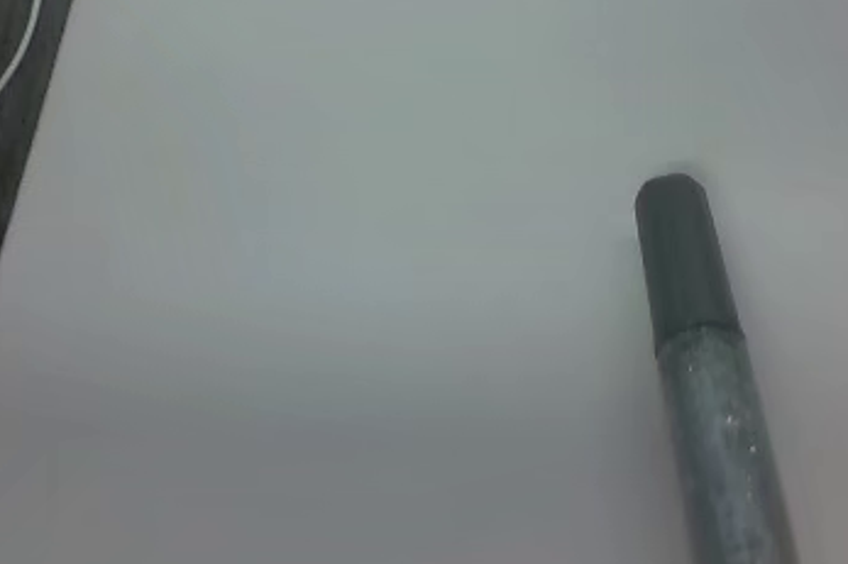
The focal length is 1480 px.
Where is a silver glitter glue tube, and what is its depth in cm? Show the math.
Position in the image: (746, 562)
Edge pixels: (675, 444), (763, 425)
Span in pixels = sqrt((763 - 675)**2 + (444 - 425)**2) = 90 px
Actual span ~ 1.4 cm
Distance from the camera = focal length * actual span / span in pixels = 1480 * 1.4 / 90 = 23.0 cm
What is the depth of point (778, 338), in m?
0.253
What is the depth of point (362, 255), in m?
0.271
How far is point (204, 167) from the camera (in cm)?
28.5
